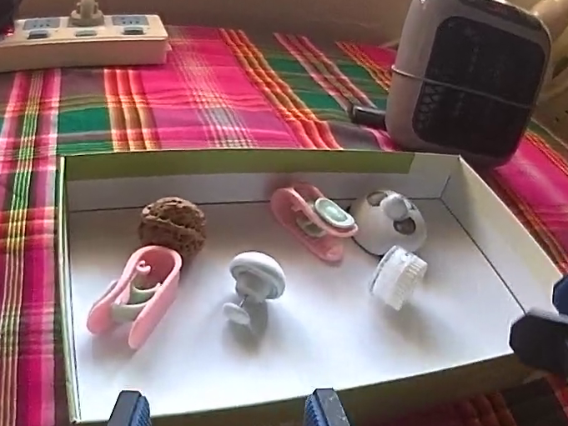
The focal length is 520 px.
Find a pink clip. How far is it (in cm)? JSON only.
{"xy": [139, 295], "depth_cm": 20.8}
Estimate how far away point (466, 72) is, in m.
0.310
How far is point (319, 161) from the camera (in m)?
0.275
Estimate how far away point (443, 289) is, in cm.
25.6
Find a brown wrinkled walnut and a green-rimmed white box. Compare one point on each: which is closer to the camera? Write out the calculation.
Brown wrinkled walnut: at (172, 223), depth ~ 22.3 cm
Green-rimmed white box: at (223, 385), depth ~ 19.7 cm
Depths: 19.7 < 22.3
Closer to the camera: green-rimmed white box
